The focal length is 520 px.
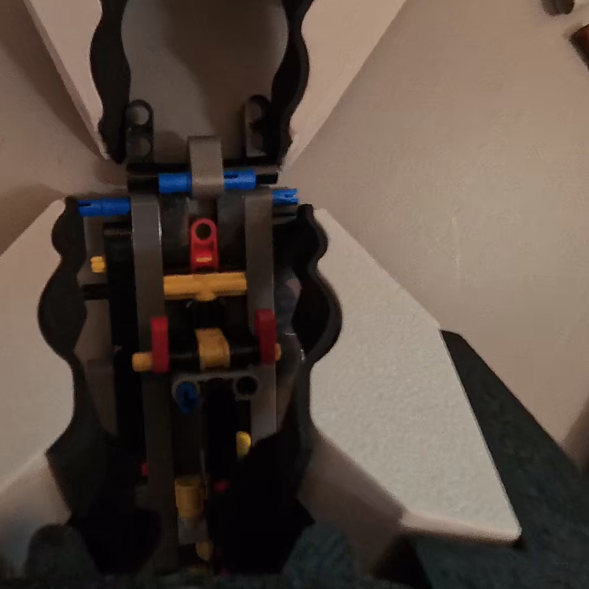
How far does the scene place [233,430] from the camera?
0.14 m

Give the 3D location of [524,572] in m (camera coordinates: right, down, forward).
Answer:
(0.024, 0.030, 0.065)

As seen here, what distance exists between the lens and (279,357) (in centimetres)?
14.1

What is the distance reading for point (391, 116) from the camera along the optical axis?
0.503 feet

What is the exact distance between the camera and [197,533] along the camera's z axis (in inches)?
5.75

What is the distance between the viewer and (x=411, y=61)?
15.1 cm

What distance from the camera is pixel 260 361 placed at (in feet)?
0.46

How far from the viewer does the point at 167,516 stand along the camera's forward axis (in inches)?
5.91

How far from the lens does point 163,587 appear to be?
0.05 metres

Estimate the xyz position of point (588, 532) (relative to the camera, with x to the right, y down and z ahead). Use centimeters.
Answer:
(3.3, 2.7, 7.0)

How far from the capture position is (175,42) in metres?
0.14
